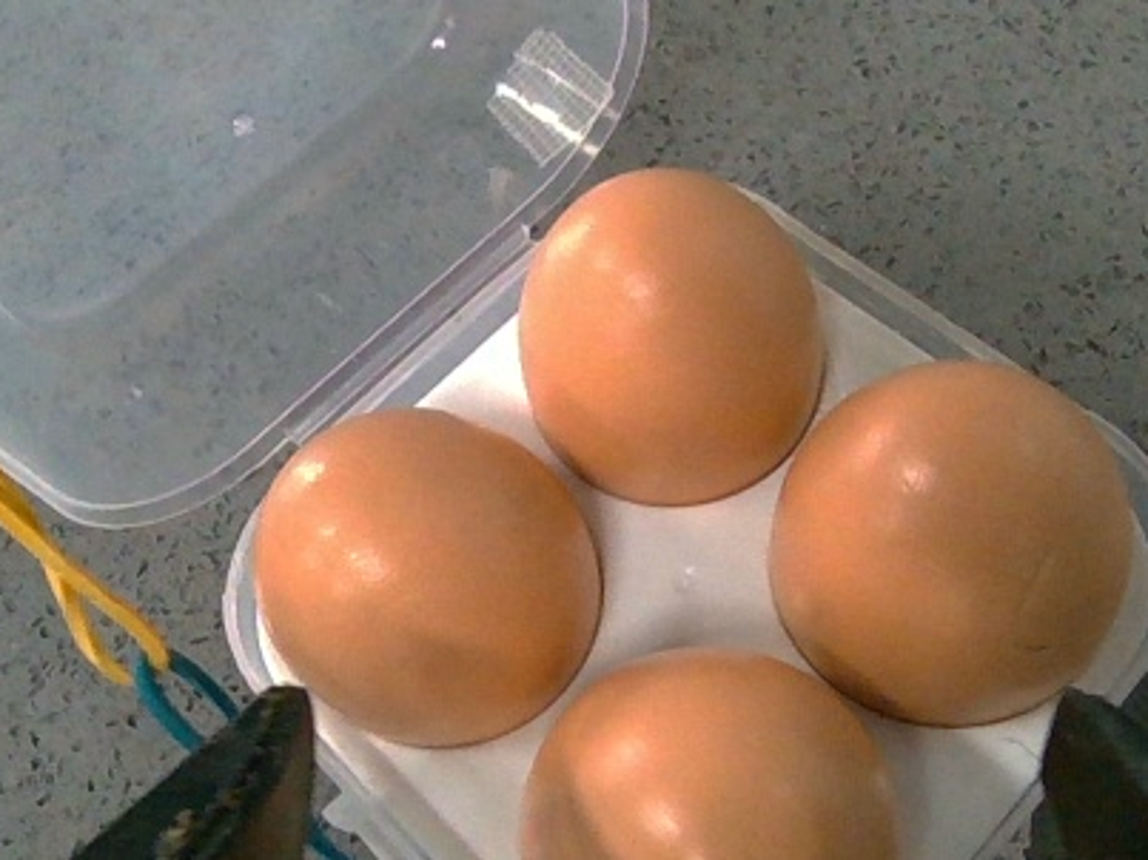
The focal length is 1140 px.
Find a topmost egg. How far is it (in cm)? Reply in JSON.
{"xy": [670, 311], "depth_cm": 14.4}
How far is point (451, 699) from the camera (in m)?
0.131
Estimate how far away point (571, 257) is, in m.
0.151
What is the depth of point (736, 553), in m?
0.151
